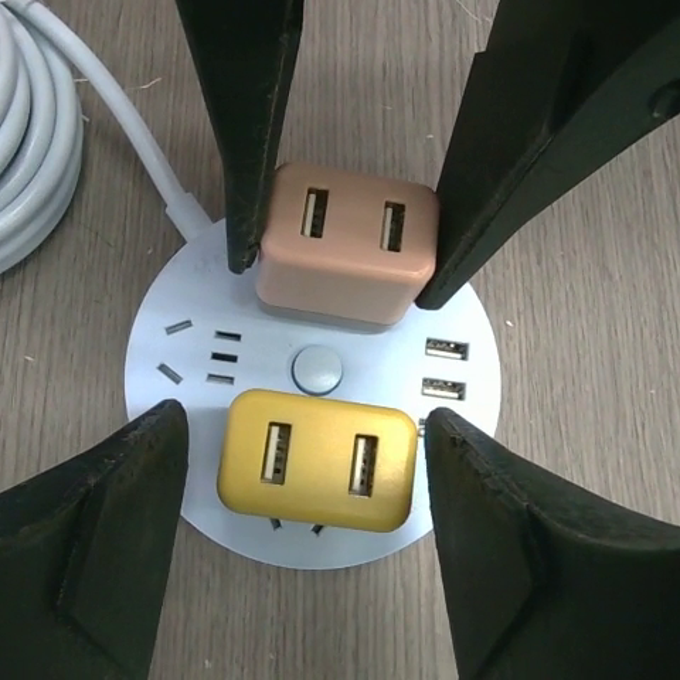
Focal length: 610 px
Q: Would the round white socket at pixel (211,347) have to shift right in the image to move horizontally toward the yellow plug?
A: yes
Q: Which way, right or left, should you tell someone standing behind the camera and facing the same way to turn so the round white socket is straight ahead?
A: left
